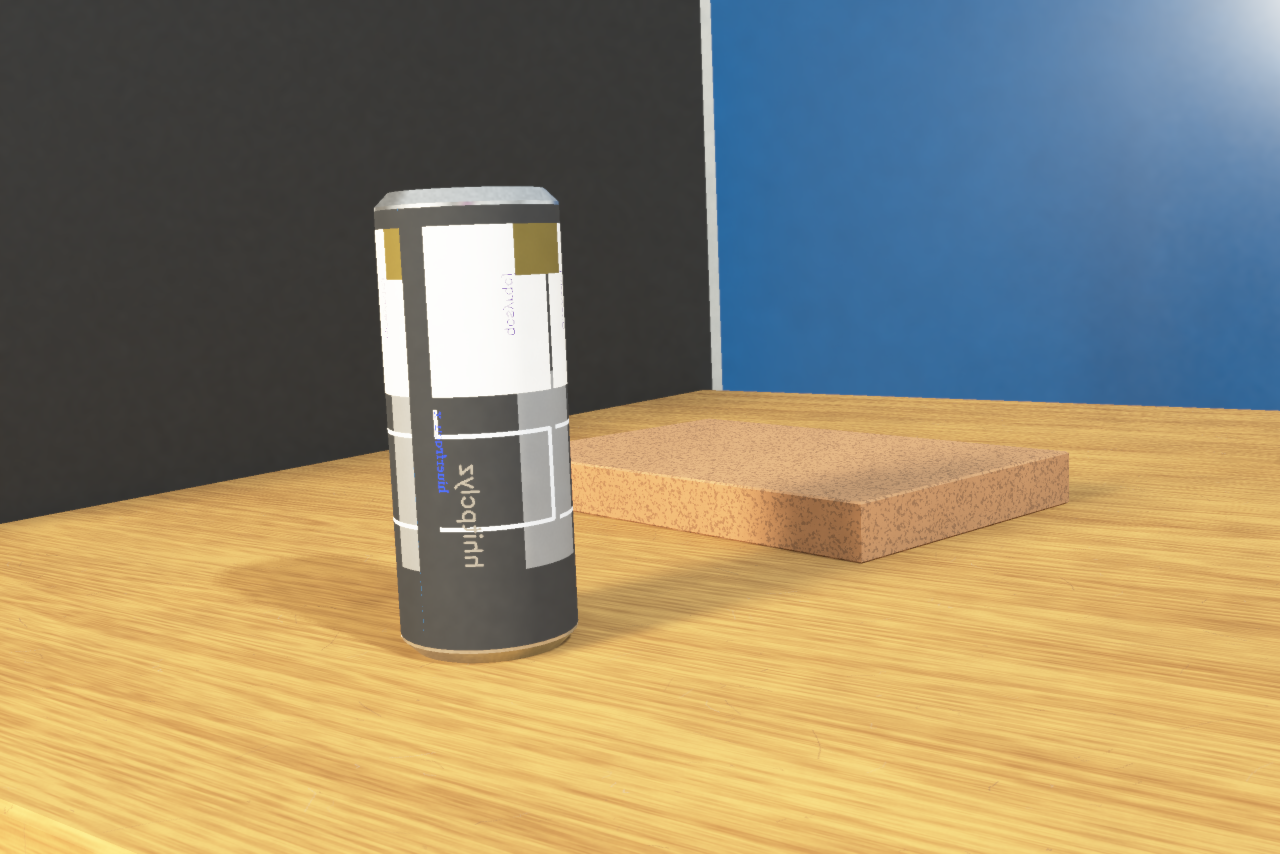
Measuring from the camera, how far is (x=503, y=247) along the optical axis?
0.37m

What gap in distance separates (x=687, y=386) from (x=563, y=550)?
0.69 meters

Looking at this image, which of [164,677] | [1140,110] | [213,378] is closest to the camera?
[164,677]

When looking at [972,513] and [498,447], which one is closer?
[498,447]

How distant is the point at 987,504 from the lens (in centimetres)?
53.8

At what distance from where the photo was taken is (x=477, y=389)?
0.37 meters

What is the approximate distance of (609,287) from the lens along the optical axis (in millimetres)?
992

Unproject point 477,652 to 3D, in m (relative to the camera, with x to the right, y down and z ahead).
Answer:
(-0.046, 0.064, 0.382)

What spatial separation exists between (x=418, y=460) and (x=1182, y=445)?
0.49 m

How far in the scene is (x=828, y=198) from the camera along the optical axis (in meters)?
1.94

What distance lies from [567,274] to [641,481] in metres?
0.41

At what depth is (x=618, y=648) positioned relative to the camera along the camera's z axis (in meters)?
0.40

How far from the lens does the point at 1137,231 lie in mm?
1686

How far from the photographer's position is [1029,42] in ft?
5.70

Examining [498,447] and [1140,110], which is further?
[1140,110]

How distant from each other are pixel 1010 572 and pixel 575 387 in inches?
21.06

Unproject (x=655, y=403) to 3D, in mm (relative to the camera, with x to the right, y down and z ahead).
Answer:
(12, -18, 1015)

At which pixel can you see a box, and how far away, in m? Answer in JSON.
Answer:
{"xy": [811, 485], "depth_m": 0.520}
